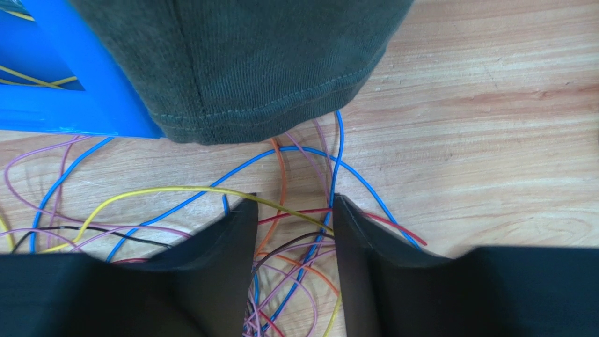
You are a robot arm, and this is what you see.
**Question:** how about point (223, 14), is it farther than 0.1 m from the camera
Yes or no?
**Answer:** no

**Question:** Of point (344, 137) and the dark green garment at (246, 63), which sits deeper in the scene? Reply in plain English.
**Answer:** When point (344, 137) and the dark green garment at (246, 63) are compared by camera distance, the farther is point (344, 137).

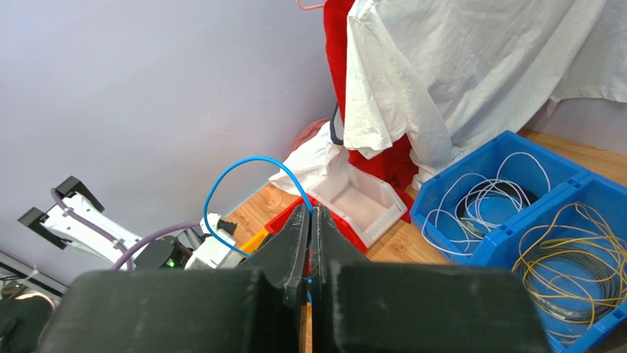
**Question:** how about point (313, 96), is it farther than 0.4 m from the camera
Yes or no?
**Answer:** yes

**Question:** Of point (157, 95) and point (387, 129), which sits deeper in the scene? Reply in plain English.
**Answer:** When point (157, 95) and point (387, 129) are compared by camera distance, the farther is point (157, 95).

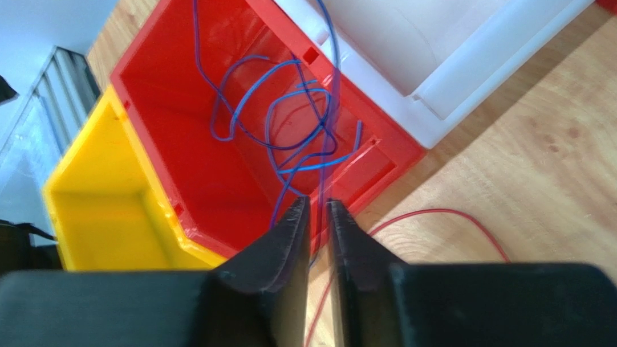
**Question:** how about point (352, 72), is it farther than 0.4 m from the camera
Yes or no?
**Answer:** no

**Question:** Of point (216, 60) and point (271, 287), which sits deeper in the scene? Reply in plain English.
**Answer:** When point (216, 60) and point (271, 287) are compared by camera distance, the farther is point (216, 60).

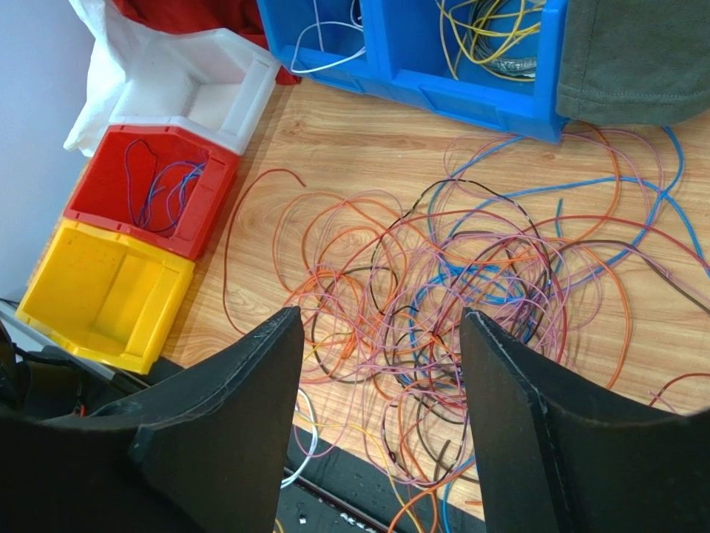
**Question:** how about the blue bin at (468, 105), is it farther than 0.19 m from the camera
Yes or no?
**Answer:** yes

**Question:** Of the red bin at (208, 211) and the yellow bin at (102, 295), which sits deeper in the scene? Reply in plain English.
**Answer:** When the red bin at (208, 211) and the yellow bin at (102, 295) are compared by camera distance, the farther is the yellow bin.

